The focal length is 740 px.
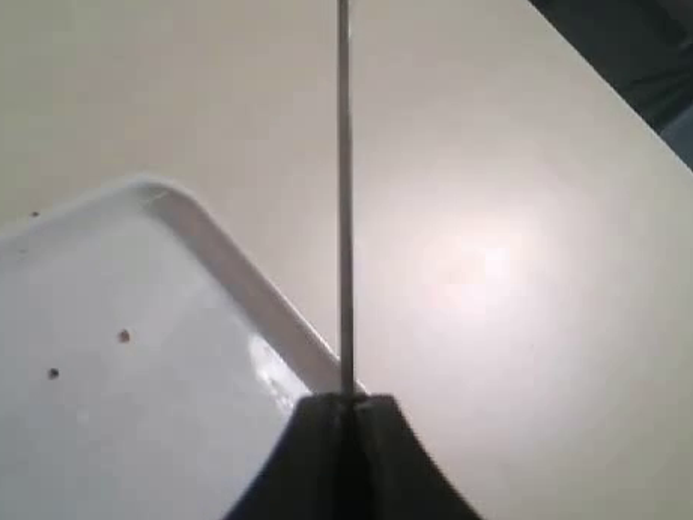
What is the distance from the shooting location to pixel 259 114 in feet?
1.41

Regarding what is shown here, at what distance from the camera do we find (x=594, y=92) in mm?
766

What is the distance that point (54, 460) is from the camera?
0.840 ft

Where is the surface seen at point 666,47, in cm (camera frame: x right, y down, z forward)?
(133.3, -88.6, 311.2)

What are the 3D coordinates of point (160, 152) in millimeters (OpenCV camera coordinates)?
(-93, -54, 368)

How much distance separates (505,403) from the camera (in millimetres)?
414

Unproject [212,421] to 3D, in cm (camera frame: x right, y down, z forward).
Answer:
(-5.4, 6.5, 29.9)

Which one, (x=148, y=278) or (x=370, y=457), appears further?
(x=148, y=278)

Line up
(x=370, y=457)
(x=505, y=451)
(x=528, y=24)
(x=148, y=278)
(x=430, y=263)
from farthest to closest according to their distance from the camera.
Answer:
(x=528, y=24)
(x=430, y=263)
(x=505, y=451)
(x=148, y=278)
(x=370, y=457)

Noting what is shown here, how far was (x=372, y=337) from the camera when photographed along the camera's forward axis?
1.254 feet

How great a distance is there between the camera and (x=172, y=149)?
0.37 m

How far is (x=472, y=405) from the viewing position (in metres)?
0.40

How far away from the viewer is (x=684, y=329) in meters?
0.58

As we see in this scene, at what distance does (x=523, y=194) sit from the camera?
0.56m

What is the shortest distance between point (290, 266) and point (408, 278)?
8.1 cm

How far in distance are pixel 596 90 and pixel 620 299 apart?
0.988ft

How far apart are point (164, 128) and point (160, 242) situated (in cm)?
7.5

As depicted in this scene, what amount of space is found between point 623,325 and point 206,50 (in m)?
0.34

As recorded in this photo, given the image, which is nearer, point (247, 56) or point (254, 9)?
point (247, 56)

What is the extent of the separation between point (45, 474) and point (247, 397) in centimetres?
8.8

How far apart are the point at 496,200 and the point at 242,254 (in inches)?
9.67

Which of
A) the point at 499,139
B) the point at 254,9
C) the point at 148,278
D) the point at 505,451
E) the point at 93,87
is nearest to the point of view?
the point at 148,278
